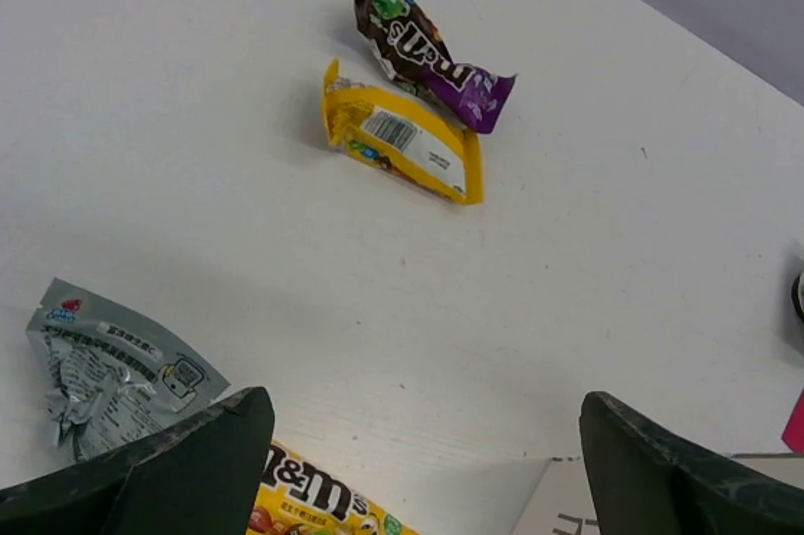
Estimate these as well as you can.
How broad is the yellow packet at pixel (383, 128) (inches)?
About 1.9 in, judging by the image.
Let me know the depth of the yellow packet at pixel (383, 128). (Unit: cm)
34.7 cm.
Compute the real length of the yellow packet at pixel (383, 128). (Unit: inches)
My estimate is 4.6 in.
